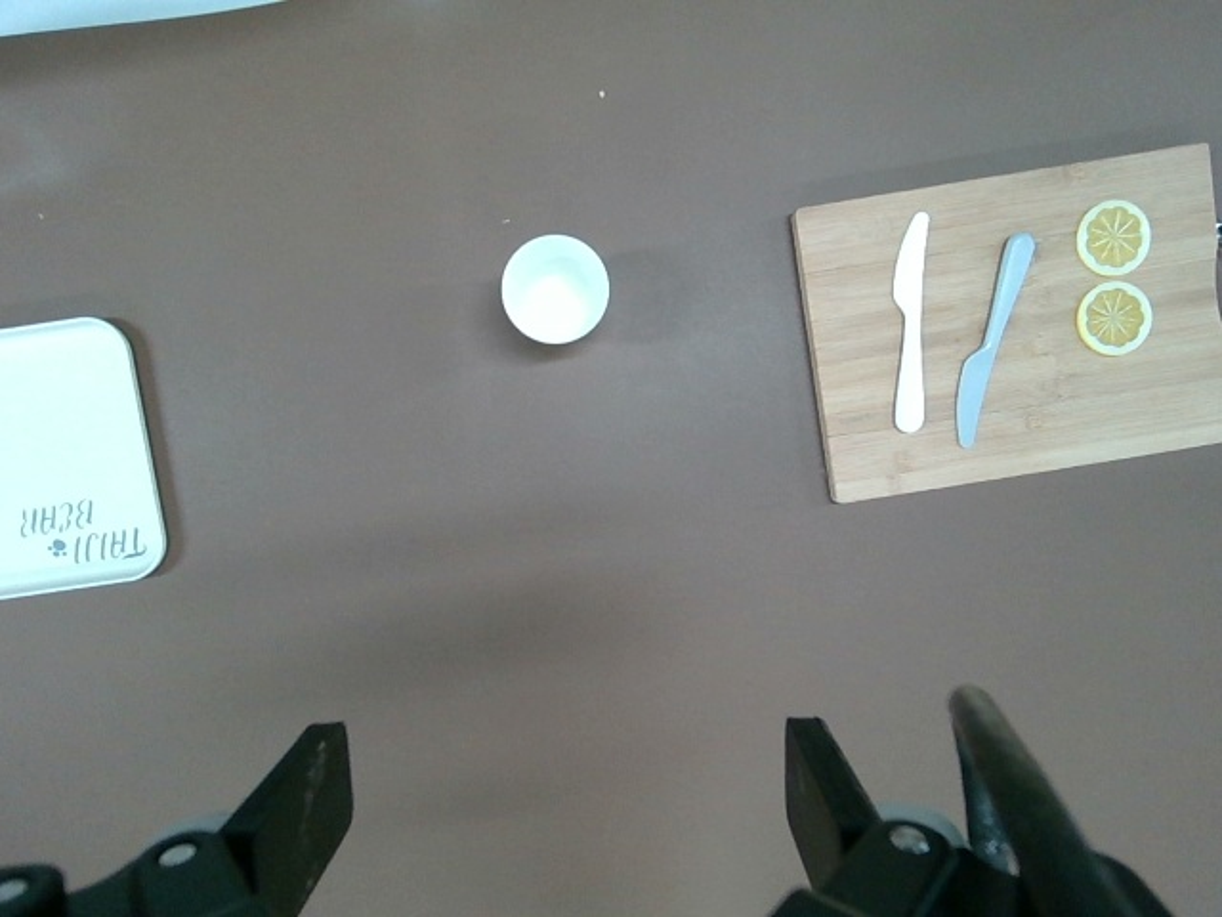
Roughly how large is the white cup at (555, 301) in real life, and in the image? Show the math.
Physical span ≈ 7.6 cm
Edges: (555, 235), (555, 342)
Apparent span = 342 - 235 = 107 px
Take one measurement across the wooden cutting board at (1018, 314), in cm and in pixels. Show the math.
Physical span ≈ 23.8 cm
Edges: (996, 176), (1043, 470)
Apparent span = √((1043 - 996)² + (470 - 176)²) = 298 px
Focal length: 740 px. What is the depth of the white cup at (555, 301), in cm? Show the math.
Distance from the camera = focal length × physical span / apparent span = 740 × 7.6 / 107 = 52.6 cm
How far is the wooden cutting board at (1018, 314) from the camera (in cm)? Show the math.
Distance from the camera = focal length × physical span / apparent span = 740 × 23.8 / 298 = 59.1 cm
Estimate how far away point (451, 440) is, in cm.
61.2
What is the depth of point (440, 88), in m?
0.594
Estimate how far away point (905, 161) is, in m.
0.592
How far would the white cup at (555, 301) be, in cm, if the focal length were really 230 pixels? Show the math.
Distance from the camera = focal length × physical span / apparent span = 230 × 7.6 / 107 = 16.3 cm
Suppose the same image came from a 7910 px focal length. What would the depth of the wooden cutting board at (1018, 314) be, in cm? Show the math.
Distance from the camera = focal length × physical span / apparent span = 7910 × 23.8 / 298 = 631.7 cm
